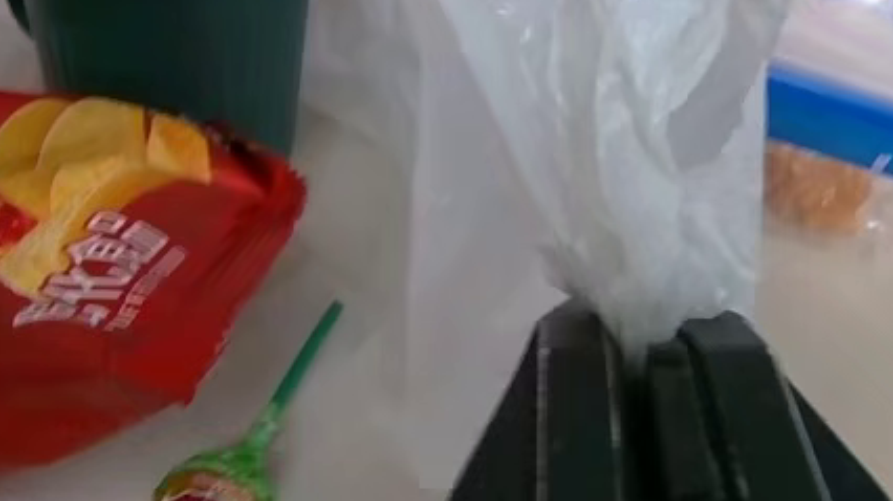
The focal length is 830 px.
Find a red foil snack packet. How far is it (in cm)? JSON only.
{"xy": [76, 244], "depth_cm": 15.7}
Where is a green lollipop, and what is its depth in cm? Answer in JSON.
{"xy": [214, 499], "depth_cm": 16.8}
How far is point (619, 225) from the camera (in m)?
0.083
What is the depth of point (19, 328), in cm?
15.3
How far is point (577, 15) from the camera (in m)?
0.092
